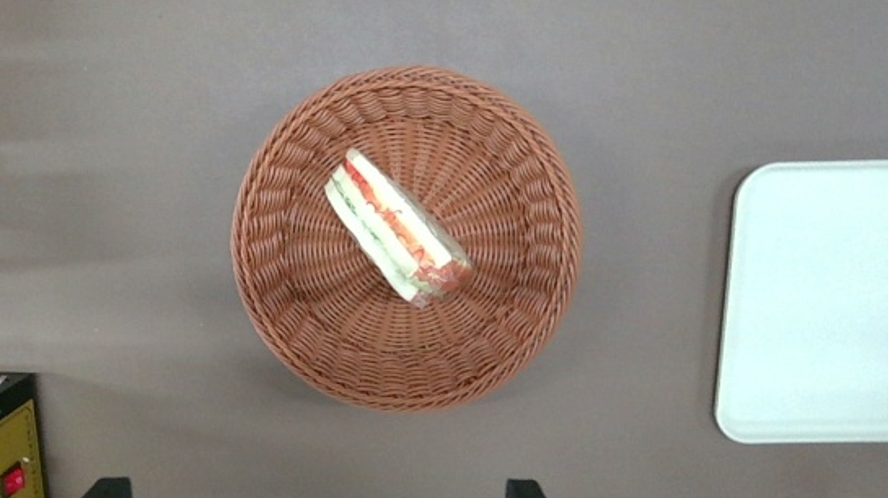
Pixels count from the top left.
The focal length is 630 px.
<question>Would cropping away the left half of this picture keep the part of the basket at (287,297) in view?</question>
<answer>no</answer>
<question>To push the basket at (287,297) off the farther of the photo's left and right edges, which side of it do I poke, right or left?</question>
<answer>left</answer>
